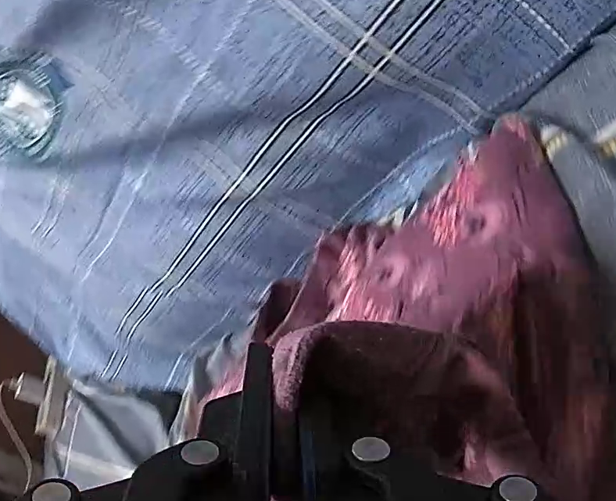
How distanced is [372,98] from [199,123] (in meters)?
0.13

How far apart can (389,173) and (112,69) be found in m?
0.22

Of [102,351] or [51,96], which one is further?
[102,351]

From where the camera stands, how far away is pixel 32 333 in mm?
716

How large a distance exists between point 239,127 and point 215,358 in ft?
0.98

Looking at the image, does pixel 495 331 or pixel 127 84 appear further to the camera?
pixel 127 84

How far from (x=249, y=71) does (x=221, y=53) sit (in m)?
0.02

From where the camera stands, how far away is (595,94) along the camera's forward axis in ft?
0.61

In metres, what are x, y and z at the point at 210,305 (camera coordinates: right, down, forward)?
(-0.100, 0.057, 0.491)

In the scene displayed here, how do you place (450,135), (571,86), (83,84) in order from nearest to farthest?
1. (571,86)
2. (450,135)
3. (83,84)

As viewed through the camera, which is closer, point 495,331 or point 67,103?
point 495,331

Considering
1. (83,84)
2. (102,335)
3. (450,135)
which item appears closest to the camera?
(450,135)

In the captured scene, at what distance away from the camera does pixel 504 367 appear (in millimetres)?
159

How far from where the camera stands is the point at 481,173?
0.669 feet

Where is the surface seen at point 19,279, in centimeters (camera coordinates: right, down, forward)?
(-41.9, 4.7, 61.5)

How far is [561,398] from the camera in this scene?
0.14m

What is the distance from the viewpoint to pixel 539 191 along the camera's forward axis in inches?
7.26

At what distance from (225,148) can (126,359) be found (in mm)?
417

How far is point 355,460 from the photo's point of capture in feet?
0.26

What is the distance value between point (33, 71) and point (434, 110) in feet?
1.08

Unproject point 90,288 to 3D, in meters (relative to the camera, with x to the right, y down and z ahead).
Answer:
(-0.266, 0.049, 0.551)

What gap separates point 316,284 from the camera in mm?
338

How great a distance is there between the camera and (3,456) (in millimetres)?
700
